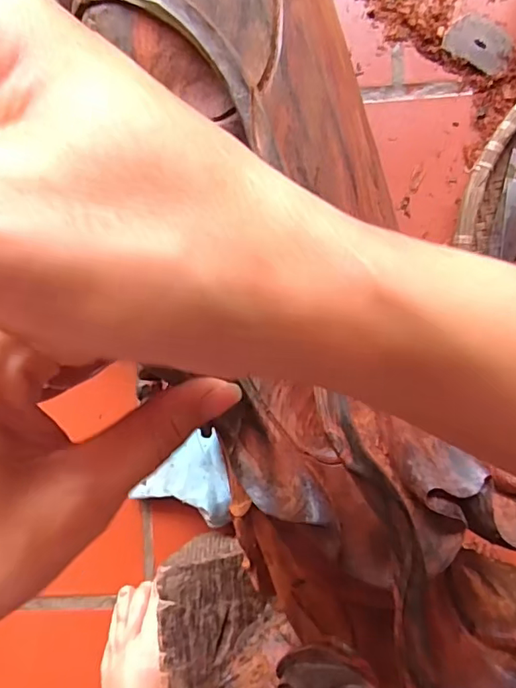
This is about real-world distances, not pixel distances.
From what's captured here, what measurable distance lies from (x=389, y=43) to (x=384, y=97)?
0.142 feet

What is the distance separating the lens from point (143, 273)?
0.08m

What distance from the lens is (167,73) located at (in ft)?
0.62

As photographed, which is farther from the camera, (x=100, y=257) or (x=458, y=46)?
(x=458, y=46)

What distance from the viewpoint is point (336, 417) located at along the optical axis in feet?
0.60

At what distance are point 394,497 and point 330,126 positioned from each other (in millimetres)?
140

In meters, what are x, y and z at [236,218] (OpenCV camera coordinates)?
(-0.004, -0.022, 0.089)

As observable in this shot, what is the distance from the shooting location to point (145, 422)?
0.527 feet

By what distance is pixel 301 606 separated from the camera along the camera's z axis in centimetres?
23.7

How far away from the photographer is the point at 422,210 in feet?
1.37

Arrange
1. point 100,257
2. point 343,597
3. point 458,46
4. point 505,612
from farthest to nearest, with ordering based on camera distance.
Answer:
point 458,46, point 505,612, point 343,597, point 100,257

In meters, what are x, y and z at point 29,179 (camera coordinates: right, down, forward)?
(-0.035, -0.025, 0.079)

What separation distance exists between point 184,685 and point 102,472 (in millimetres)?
282

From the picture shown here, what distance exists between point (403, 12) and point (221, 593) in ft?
1.54

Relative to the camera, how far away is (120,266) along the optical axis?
8.1 cm

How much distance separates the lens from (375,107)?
42.5 centimetres

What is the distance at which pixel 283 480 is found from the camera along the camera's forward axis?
0.675ft

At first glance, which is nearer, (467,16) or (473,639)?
(473,639)

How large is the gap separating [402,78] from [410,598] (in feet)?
1.28

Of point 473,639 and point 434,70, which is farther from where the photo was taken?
point 434,70

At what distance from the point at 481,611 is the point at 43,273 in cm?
26.5

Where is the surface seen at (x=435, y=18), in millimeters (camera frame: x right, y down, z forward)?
(144, -263, 417)

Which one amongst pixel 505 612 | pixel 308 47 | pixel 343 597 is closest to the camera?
pixel 308 47
